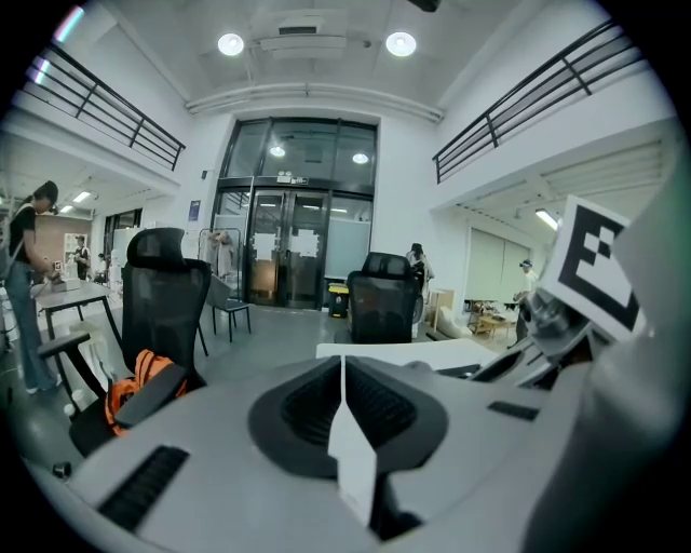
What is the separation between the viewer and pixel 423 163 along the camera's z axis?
2983mm

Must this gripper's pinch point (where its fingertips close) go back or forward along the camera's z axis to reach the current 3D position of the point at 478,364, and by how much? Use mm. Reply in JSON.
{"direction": "forward", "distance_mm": 191}

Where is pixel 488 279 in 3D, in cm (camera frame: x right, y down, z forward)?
(384.8, 5.1, 352.1)

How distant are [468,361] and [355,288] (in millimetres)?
748

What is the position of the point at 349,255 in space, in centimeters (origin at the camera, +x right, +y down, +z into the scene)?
(11.0, -45.1, 334.0)

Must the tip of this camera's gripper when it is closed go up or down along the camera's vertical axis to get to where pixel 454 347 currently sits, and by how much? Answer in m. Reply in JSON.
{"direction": "down", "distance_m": 0.235}

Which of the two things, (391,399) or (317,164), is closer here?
(391,399)

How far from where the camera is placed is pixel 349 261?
3.352 m

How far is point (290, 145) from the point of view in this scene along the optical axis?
300.1 centimetres

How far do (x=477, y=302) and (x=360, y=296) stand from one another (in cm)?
412.7

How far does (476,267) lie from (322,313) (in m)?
3.897

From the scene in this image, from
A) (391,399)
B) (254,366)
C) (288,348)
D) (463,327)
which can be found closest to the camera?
(391,399)

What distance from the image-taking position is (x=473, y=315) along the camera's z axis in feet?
11.130

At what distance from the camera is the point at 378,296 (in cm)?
108.4

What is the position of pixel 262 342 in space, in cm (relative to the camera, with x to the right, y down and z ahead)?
(-101.9, 82.8, 185.6)

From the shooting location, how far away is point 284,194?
10.075 ft

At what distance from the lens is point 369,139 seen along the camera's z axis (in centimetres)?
314.3

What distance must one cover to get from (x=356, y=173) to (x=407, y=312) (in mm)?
3264

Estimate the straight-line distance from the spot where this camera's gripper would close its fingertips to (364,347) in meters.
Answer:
0.502

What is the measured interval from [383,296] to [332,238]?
243.5cm

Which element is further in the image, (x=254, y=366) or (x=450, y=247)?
(x=450, y=247)

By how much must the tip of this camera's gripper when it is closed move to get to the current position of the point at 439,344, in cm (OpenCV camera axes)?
(39.5, 22.8, 49.2)

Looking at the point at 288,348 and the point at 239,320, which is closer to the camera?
the point at 288,348

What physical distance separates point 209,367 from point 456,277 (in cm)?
450.0

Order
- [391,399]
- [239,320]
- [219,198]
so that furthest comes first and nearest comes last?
[219,198]
[239,320]
[391,399]

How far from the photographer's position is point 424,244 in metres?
3.176

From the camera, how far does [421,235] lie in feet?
10.345
